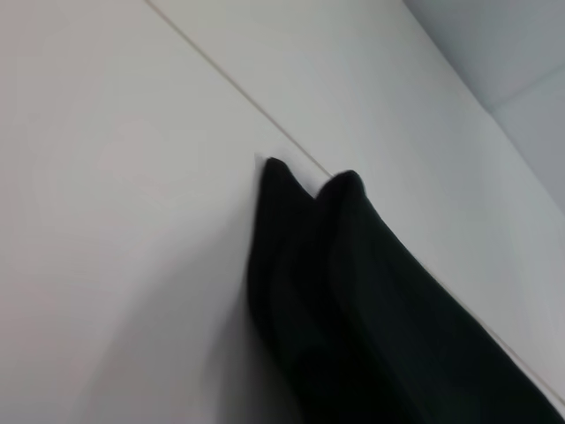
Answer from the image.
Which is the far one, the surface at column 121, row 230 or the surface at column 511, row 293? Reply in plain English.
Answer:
The surface at column 511, row 293 is the more distant one.
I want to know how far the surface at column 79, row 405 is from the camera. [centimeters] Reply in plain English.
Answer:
15.9 cm, roughly.
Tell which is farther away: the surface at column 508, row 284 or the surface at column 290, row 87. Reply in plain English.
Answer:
The surface at column 508, row 284 is deeper.
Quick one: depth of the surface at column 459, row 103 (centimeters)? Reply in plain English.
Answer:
It's roughly 76.0 cm from the lens.
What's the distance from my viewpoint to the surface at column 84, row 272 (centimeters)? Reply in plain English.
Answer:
Somewhere near 18.0 cm.
